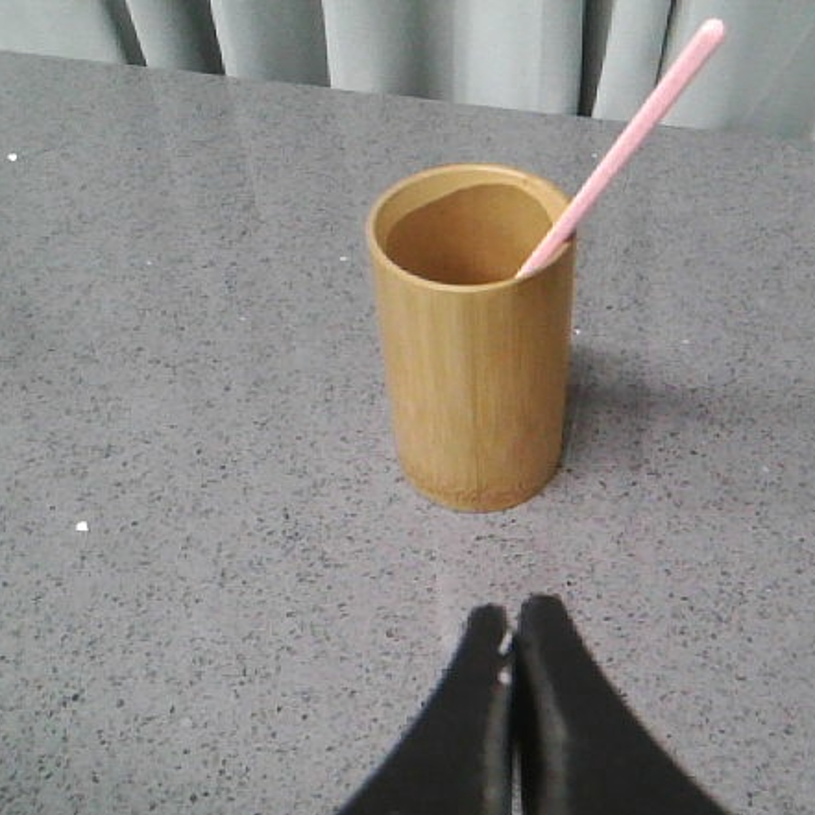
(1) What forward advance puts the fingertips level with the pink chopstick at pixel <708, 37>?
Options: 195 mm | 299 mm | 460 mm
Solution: 195 mm
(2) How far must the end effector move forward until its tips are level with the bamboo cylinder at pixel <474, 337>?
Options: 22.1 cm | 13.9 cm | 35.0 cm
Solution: 22.1 cm
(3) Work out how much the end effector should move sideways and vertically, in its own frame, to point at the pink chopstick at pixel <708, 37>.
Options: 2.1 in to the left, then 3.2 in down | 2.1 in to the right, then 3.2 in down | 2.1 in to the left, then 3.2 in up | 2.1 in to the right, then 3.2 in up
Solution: 2.1 in to the right, then 3.2 in up
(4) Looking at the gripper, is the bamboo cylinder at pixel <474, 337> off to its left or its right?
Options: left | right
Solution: left
